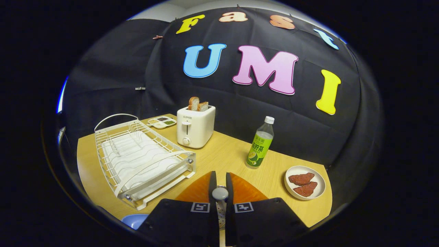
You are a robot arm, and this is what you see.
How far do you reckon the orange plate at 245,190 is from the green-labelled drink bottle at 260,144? Approximately 25.6 centimetres.
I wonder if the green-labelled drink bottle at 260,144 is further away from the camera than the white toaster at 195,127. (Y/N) N.
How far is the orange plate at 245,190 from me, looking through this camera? Approximately 8.9 centimetres.
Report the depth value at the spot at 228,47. Approximately 50.1 centimetres.
